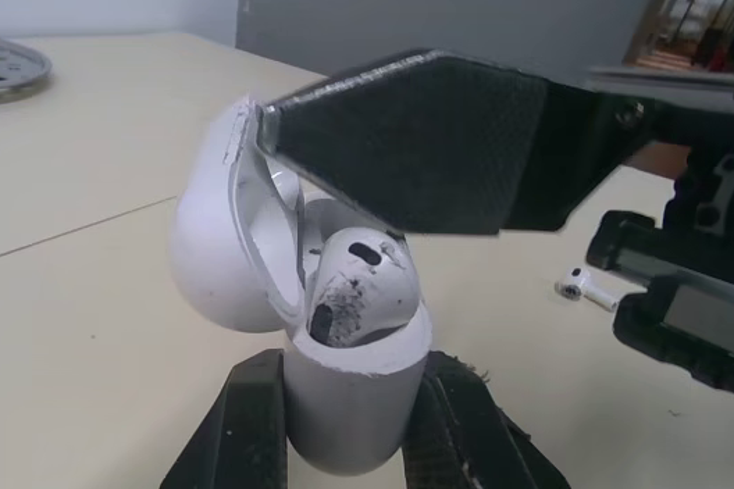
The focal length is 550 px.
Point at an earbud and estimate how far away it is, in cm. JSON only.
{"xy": [364, 295], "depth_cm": 6.9}
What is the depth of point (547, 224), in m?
0.096
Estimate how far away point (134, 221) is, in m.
0.266
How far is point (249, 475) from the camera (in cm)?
6.3
